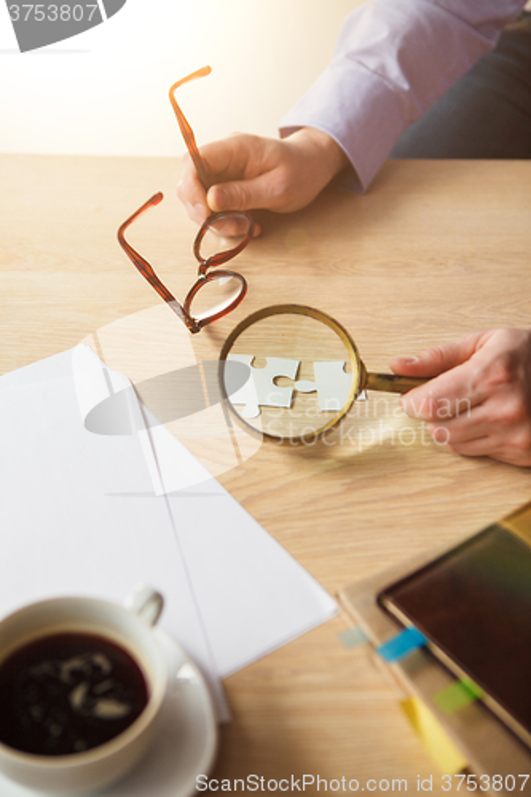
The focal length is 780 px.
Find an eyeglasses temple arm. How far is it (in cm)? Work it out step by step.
Location: (145, 263)
Edges: (133, 214), (187, 325)
Apparent size = sqrt((187 - 133)^2 + (325 - 214)^2) = 123 px
Real size ≈ 8.1 cm
Distance = focal length * real size / apparent size = 780 * 8.1 / 123 = 51.4 cm
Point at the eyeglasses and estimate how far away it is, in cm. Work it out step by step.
Location: (204, 246)
Edges: (185, 77), (204, 325)
Apparent size = sqrt((204 - 185)^2 + (325 - 77)^2) = 249 px
Real size ≈ 16.6 cm
Distance = focal length * real size / apparent size = 780 * 16.6 / 249 = 52.0 cm
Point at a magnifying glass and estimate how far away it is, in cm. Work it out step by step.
Location: (295, 373)
Edges: (220, 367), (423, 383)
Apparent size = sqrt((423 - 220)^2 + (383 - 367)^2) = 204 px
Real size ≈ 11.9 cm
Distance = focal length * real size / apparent size = 780 * 11.9 / 204 = 45.5 cm
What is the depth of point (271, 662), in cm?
35.4
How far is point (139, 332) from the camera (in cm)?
48.9
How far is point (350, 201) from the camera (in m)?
0.594
